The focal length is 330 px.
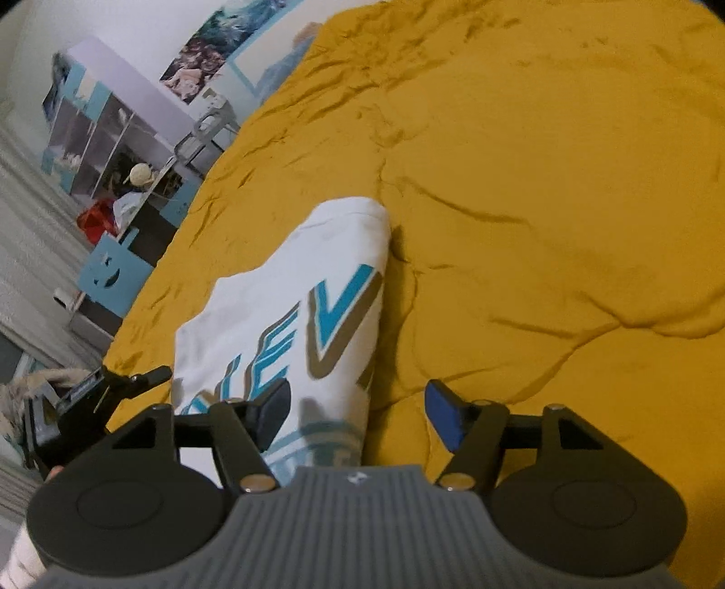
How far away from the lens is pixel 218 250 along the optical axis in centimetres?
56.7

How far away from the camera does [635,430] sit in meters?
0.091

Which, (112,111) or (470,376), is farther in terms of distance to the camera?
(112,111)

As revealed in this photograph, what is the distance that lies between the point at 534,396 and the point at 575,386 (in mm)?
19

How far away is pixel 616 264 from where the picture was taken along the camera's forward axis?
12.8 centimetres

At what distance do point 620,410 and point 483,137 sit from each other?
0.247 meters

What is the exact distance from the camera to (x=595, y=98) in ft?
0.620

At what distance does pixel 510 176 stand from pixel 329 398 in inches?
7.47

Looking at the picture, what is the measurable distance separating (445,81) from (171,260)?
76.9 cm

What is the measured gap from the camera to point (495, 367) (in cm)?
14.7

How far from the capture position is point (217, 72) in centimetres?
147.1

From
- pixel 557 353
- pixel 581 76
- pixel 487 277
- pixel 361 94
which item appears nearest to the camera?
pixel 557 353

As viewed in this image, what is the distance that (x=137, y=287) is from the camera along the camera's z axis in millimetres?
1636

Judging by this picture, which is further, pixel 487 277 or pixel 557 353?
pixel 487 277

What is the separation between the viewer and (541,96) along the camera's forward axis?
23.5 centimetres

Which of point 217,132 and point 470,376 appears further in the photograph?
point 217,132

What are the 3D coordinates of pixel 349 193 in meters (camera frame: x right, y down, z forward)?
(-0.009, -0.123, 0.353)

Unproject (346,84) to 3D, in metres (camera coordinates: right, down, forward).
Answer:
(-0.032, -0.638, 0.815)

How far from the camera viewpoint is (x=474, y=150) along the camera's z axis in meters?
0.252

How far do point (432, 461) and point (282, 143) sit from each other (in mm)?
894

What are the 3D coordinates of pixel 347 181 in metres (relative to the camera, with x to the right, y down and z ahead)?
(-0.012, -0.147, 0.379)

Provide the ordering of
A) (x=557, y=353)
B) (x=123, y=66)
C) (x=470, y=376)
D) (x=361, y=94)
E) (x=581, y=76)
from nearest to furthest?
(x=557, y=353)
(x=470, y=376)
(x=581, y=76)
(x=361, y=94)
(x=123, y=66)

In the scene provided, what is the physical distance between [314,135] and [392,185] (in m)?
0.451
